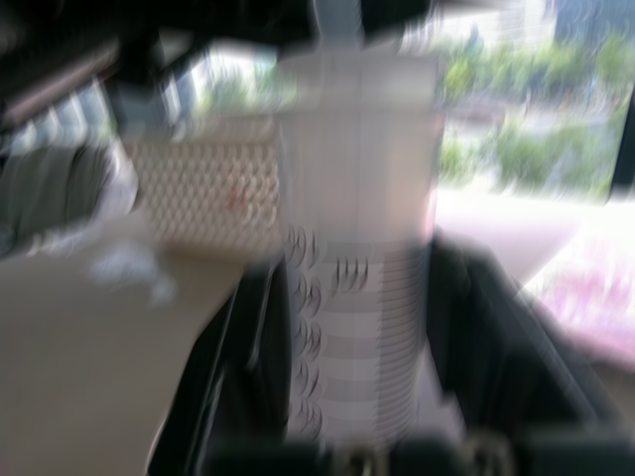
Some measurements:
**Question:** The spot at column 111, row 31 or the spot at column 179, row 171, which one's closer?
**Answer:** The spot at column 111, row 31, by the look of it.

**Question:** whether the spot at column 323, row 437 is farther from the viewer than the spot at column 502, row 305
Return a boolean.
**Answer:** True

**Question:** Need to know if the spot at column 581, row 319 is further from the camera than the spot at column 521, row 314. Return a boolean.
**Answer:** True

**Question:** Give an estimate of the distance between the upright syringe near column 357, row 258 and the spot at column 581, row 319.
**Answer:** ~240 millimeters

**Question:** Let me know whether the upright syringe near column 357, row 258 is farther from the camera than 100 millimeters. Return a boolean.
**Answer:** False

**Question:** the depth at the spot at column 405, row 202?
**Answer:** Roughly 78 millimeters from the viewpoint.

